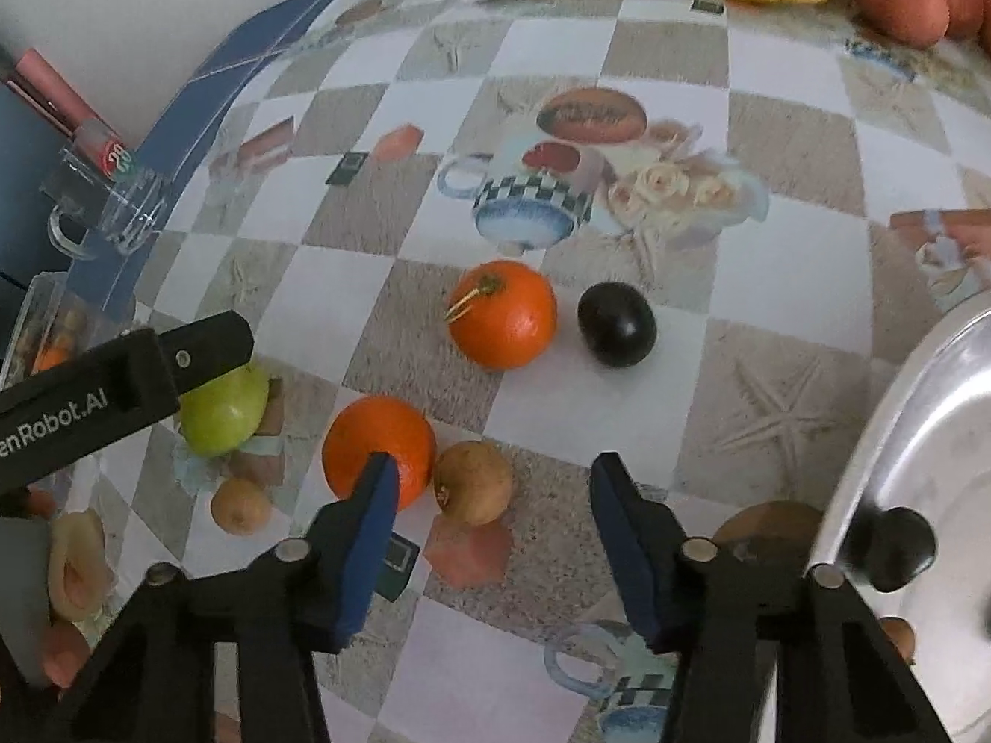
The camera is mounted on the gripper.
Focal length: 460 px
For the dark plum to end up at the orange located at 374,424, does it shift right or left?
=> left
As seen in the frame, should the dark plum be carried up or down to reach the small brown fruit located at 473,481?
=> down
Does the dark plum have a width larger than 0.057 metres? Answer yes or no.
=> no
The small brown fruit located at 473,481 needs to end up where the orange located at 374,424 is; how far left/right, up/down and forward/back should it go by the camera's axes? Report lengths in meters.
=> 0.031 metres to the left / 0.016 metres up / 0.007 metres forward
